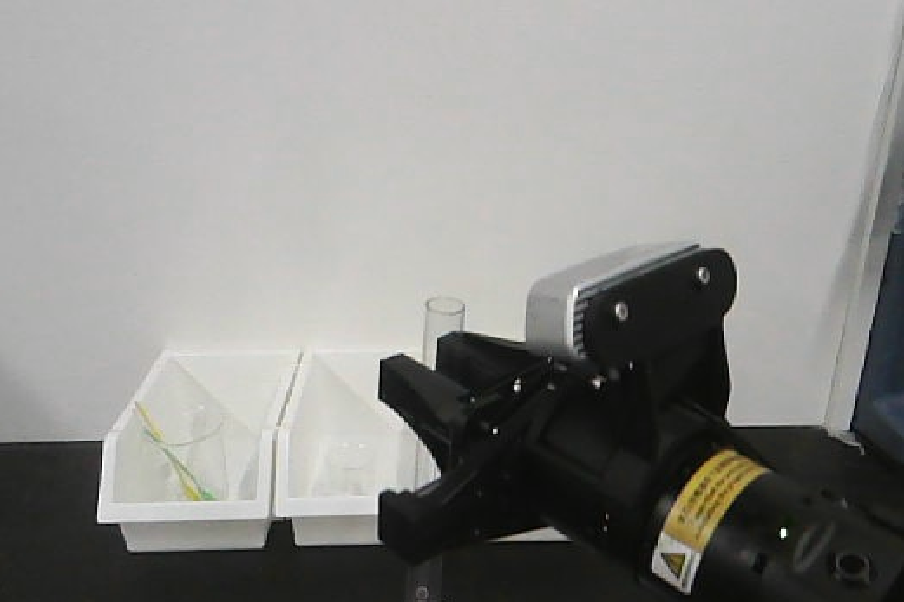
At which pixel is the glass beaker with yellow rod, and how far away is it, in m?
(193, 439), 0.985 m
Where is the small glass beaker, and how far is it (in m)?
(351, 464), 0.944 m
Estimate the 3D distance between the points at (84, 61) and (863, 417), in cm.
93.5
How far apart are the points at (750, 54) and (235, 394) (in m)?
0.665
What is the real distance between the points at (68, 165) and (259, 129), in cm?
20.4
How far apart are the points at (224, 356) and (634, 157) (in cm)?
50.0
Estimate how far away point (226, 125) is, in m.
0.875
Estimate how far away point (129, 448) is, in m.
0.820
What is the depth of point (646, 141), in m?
0.893
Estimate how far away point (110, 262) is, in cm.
93.1
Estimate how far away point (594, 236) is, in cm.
93.0
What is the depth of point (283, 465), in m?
0.801
